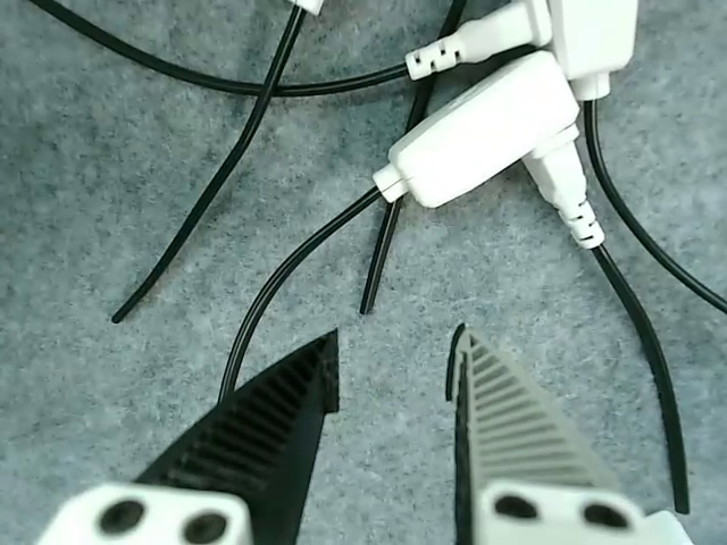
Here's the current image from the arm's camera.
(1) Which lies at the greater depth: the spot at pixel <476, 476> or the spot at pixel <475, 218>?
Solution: spot at pixel <475, 218>
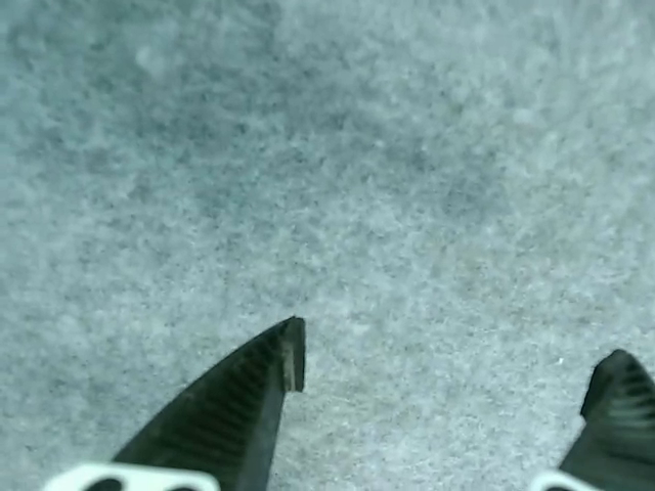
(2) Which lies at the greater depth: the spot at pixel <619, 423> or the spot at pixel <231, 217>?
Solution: spot at pixel <231, 217>
